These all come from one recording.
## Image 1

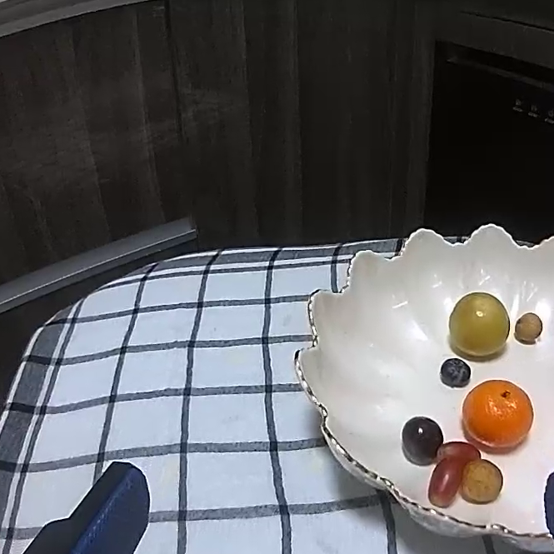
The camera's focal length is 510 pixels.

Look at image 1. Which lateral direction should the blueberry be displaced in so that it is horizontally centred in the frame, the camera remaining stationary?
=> left
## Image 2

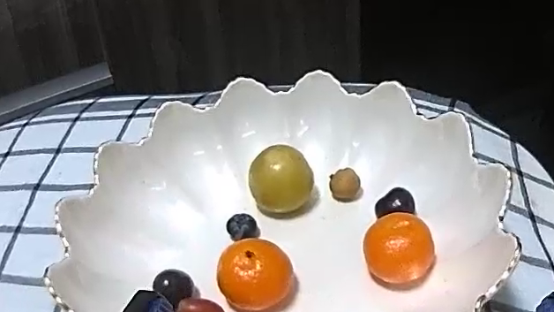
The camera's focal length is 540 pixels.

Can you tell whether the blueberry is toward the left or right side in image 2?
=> right
